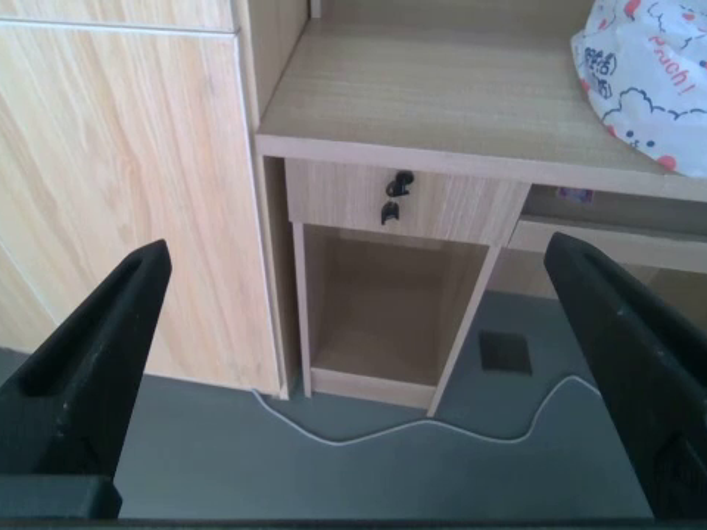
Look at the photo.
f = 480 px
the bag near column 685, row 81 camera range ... 526 millimetres
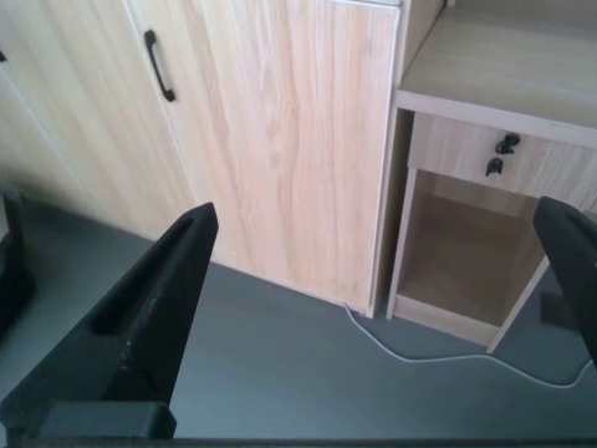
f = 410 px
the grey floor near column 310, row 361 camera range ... 1078 millimetres
